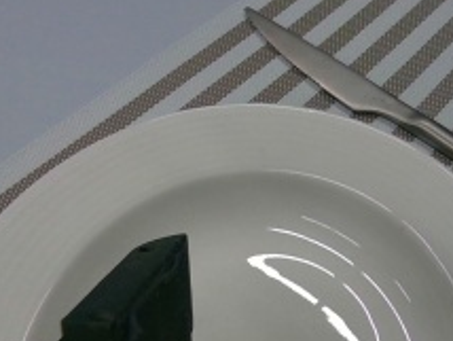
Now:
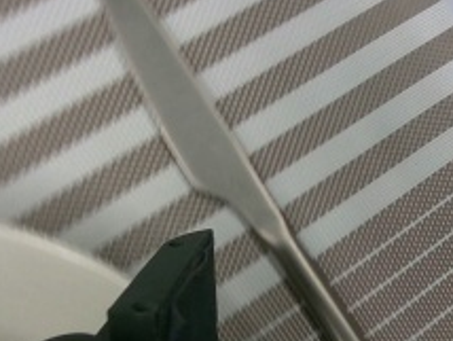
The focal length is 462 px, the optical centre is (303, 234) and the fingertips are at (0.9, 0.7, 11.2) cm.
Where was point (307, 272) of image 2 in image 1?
[451, 138]
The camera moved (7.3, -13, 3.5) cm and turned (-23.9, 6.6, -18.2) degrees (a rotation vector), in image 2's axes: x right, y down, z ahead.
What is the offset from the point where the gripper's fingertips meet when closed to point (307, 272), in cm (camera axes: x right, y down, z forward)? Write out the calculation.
Same point in image 1: (451, 138)
Lens distortion: small
With the camera's turn undone = (451, 138) rotated by (23.9, -6.6, 18.2) degrees = (473, -30)
Disparity in y = -30 − 272 = -302 px
Pixels from centre = -30 − 234 = -264 px
Depth = (focal length × move down − pixels from centre × move ahead) / disparity = (462 × (-13) − (-264) × 3.5) / (-302) = (-6006 − (-924)) / (-302) = -5082 / (-302) = 16.8 cm
Right of the camera = (x − centre x) × depth / focal length = (307 − 303) × 16.8 / 462 = 0.1 cm
Down from the camera = (y − centre y) × depth / focal length = (272 − 234) × 16.8 / 462 = 1.4 cm
From the fingertips = (right, down, depth) − fingertips = (0.1, 1.4, 16.8) − (0.9, 0.7, 11.2) = (-0.8, 0.7, 5.6) cm
Between the fingers? no
